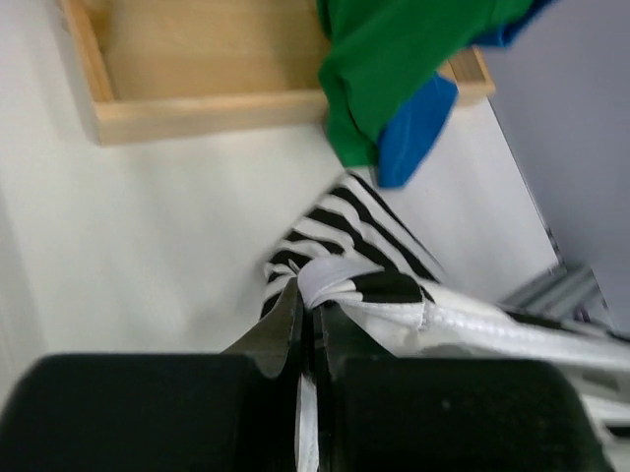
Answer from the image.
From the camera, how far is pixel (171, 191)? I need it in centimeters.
38.0 centimeters.
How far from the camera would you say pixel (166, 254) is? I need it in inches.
14.3 inches.
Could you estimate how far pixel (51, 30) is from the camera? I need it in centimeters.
36.4 centimeters.
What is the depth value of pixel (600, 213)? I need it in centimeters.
66.8 centimeters.
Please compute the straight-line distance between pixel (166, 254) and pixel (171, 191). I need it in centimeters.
6.4 centimeters.
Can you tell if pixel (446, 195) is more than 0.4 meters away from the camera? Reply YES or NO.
YES.
